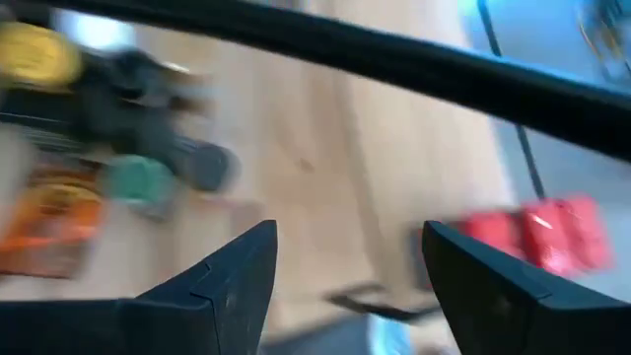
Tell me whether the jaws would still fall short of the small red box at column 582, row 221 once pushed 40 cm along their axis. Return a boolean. false
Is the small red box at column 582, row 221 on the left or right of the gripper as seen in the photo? right
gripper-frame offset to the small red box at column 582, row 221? right 22.5 cm, down 8.1 cm, forward 15.9 cm
